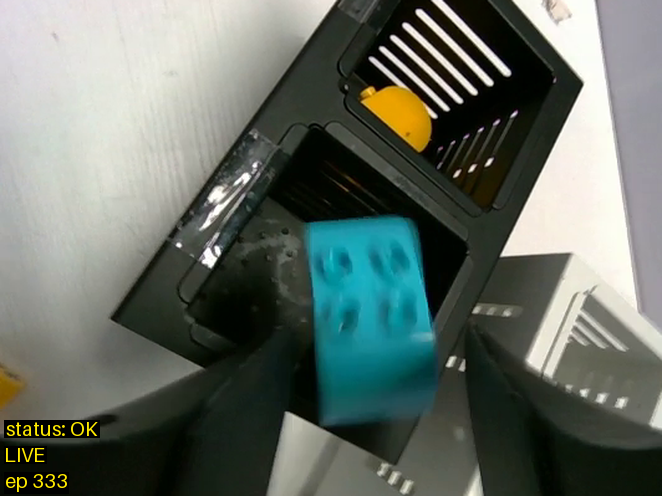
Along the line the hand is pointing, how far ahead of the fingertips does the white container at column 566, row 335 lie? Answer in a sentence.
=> Along the tool axis, the white container at column 566, row 335 sits beyond the tool tip by 3.6 centimeters.
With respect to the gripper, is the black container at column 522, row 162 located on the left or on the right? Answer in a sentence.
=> With the gripper as reference, the black container at column 522, row 162 sits to the right.
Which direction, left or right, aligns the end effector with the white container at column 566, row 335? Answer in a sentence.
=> To bring the tool in line with the white container at column 566, row 335, nudge it right.
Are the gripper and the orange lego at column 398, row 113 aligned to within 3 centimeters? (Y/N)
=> Y.
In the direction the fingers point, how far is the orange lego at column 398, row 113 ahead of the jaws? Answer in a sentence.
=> The fingertips would draw even with the orange lego at column 398, row 113 after a forward move of 14.9 centimeters.
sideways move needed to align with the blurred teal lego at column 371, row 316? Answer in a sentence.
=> The TCP must translate sideways to align with the blurred teal lego at column 371, row 316, by 0.1 centimeters left.
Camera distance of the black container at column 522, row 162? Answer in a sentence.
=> In this image, the depth of the black container at column 522, row 162 is roughly 20.5 centimeters.
